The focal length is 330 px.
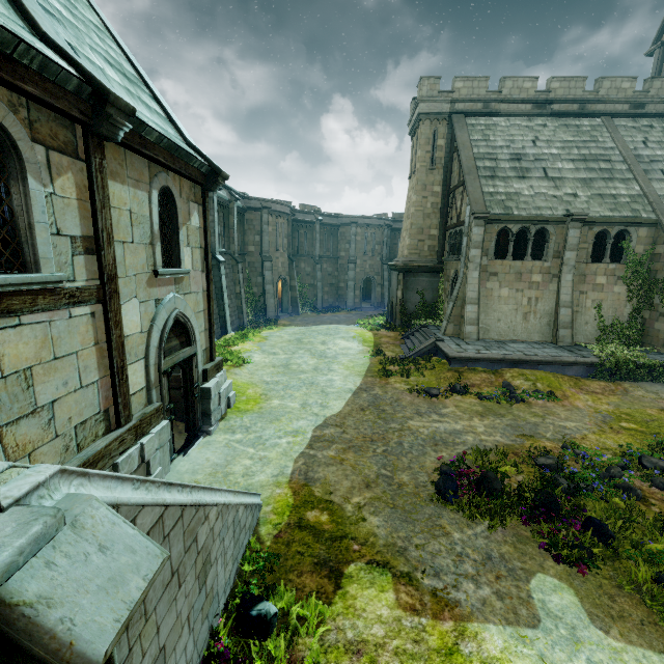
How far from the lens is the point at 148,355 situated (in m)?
7.26

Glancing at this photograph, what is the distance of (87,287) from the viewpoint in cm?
551

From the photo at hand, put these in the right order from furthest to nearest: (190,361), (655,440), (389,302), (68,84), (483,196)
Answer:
(389,302) → (483,196) → (655,440) → (190,361) → (68,84)

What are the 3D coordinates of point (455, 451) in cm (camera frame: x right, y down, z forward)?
(353, 341, 945)

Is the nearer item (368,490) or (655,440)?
(368,490)

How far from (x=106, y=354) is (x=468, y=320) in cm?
1659

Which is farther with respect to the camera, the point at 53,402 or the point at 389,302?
the point at 389,302

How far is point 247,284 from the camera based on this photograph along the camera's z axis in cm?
2853

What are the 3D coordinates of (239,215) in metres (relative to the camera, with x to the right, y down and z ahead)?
(-7.45, -9.37, 26.64)

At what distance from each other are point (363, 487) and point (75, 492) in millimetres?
6670

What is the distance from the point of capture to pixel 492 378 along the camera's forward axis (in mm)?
14719

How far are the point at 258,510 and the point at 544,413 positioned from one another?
1064cm

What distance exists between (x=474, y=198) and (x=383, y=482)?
16044 millimetres

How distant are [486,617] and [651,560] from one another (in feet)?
11.5

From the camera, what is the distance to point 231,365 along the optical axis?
15430 millimetres

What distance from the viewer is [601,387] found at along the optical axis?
14.4 meters

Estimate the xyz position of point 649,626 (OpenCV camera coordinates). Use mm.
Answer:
(4812, 4450, 5023)

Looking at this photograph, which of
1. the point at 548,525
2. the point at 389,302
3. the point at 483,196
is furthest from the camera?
the point at 389,302

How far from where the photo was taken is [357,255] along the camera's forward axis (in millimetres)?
37938

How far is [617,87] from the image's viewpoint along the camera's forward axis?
2086 cm

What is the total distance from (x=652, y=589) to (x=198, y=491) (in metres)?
7.21

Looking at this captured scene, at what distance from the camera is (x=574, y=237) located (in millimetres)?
17328

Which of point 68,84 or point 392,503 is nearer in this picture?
point 68,84
